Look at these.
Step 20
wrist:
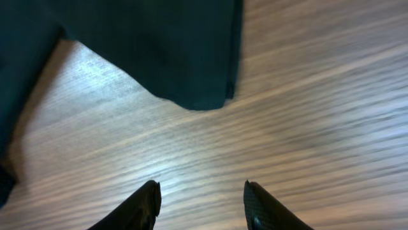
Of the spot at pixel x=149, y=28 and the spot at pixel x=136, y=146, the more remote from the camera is the spot at pixel x=136, y=146.
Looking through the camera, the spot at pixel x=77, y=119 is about 17.5 centimetres away.
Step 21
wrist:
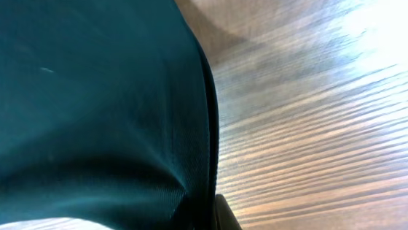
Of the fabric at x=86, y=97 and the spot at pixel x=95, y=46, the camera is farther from the fabric at x=86, y=97.
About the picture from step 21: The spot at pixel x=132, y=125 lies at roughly 14.4 centimetres from the camera.
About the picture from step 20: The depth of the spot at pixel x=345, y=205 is 16.2 centimetres.
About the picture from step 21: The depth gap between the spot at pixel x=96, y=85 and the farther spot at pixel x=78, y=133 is 2.7 centimetres.
